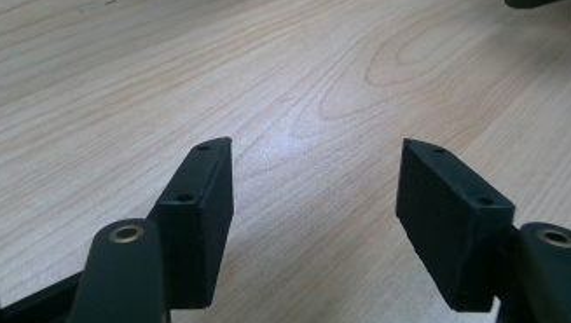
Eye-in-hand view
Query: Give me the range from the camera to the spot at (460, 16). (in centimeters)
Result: Around 19.7 cm
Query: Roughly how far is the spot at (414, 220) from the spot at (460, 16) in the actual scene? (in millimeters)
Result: Around 153 mm
